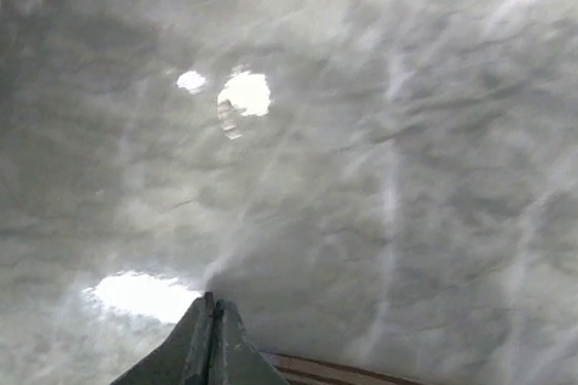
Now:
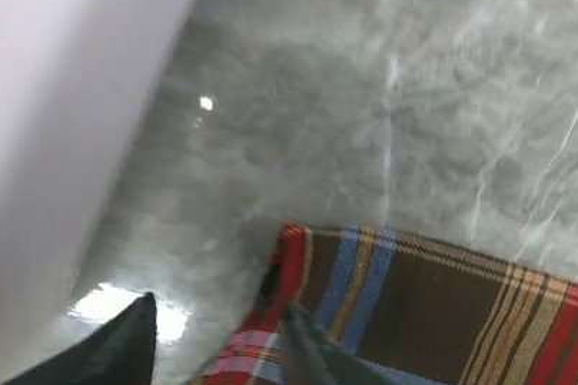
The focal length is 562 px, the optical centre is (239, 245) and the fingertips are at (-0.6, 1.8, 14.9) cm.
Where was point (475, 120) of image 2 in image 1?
[514, 141]
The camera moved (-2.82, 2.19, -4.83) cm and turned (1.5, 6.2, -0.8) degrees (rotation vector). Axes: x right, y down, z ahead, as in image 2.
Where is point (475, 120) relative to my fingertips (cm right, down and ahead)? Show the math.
Same point in image 1: (514, 141)
Lens distortion: small
Corrected for the turn = (514, 141) rotated by (-1.5, -6.2, 0.8) degrees = (442, 164)
Parallax in y = 164 - 120 = 44 px
Pixels from centre = 164 - 245 = -81 px
Depth = (focal length * move down - pixels from centre * move ahead) / parallax = (562 * 2.19 - (-81) * (-4.83)) / 44 = (1230.78 - 391.23) / 44 = 839.55 / 44 = 19.1 cm
Right of the camera = (x - centre x) * depth / focal length = (475 - 239) * 19.1 / 562 = 8.0 cm
Down from the camera = (y - centre y) * depth / focal length = (120 - 245) * 19.1 / 562 = -4.2 cm
From the fingertips = (right, down, depth) - fingertips = (8.0, -4.2, 19.1) - (-0.6, 1.8, 14.9) = (8.6, -6.0, 4.2) cm
Would closing now pinch that exact spot? no
